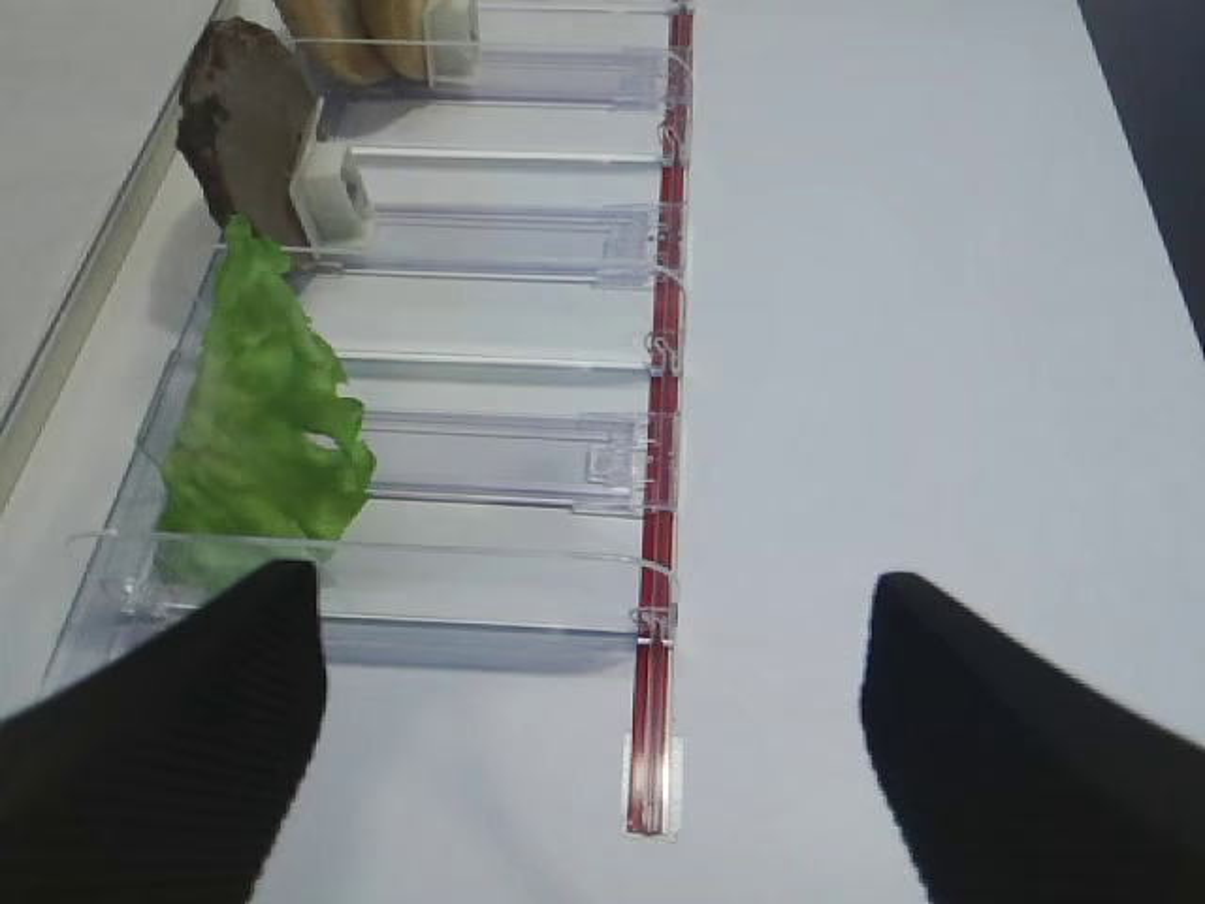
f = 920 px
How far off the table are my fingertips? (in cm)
16.7
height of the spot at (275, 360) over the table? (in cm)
7.8
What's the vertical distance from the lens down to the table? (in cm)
28.3
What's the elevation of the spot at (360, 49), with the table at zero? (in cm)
3.7
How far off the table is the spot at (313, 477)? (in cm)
5.0
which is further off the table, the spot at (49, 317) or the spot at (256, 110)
spot at (256, 110)
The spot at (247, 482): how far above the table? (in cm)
4.1
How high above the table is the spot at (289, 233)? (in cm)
3.3
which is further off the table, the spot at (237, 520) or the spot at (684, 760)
spot at (237, 520)
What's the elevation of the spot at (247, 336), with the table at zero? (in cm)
7.9
